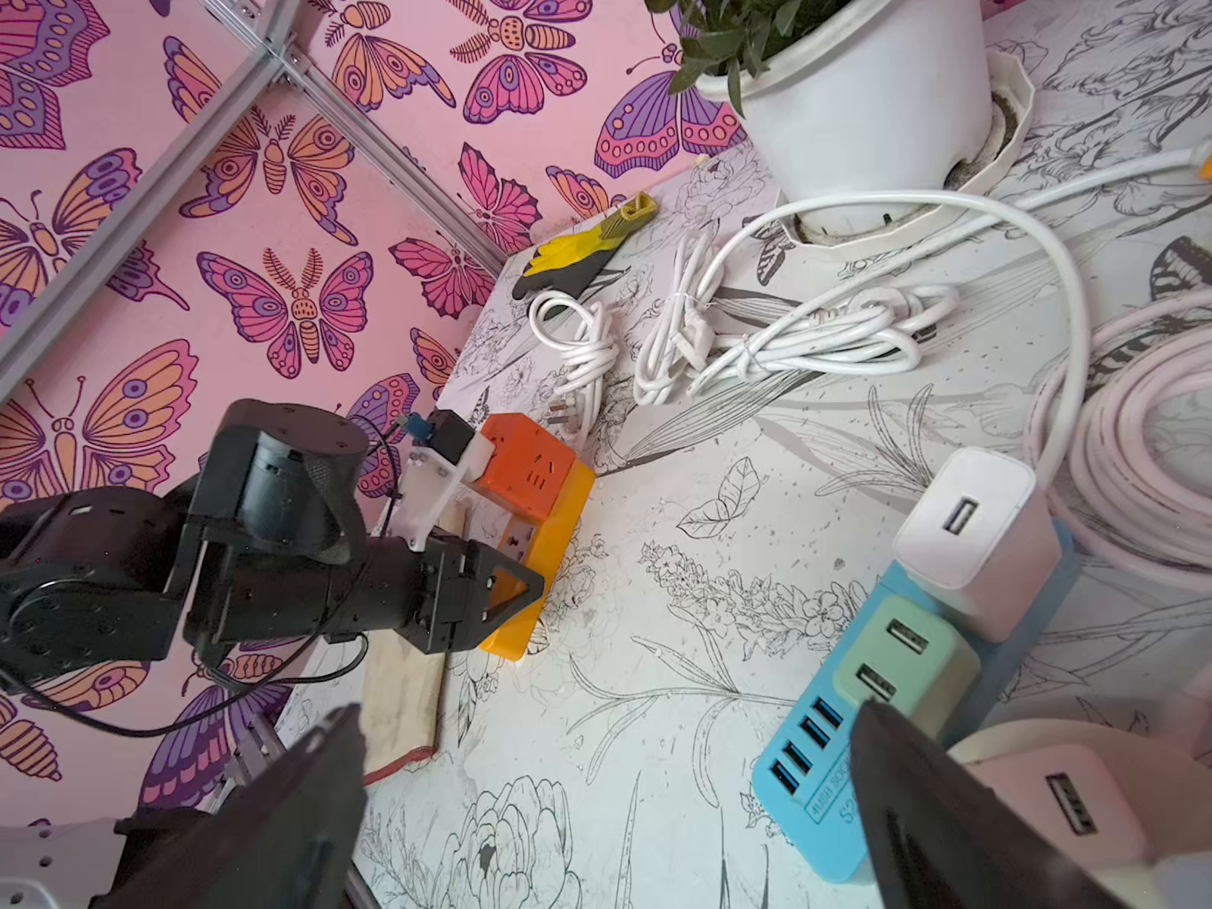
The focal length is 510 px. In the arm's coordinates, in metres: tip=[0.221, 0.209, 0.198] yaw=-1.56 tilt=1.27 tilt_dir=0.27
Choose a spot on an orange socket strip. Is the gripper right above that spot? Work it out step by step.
Orange socket strip: pixel (550, 545)
Spot straight below the gripper: (908, 842)
Gap right in the image ≈ -0.198 m
Gap up in the image ≈ 0.190 m
Image right, in the arm's axes = (cos(yaw), sin(yaw)) = (cos(-1.56), sin(-1.56)) = (0.011, -1.000)
Image up, in the arm's axes = (-sin(yaw), cos(yaw)) = (1.000, 0.011)
Move = gap right × image right + gap up × image up = -0.198 × (0.011, -1.000) + 0.190 × (1.000, 0.011) = (0.188, 0.200) m
New position = tip + move = (0.221, 0.209) + (0.188, 0.200) = (0.409, 0.409) m
Distance to move = √(0.188² + 0.200²) = 0.274 m
Lined up (within 0.02 m)? 0.274 ≥ 0.02, so no
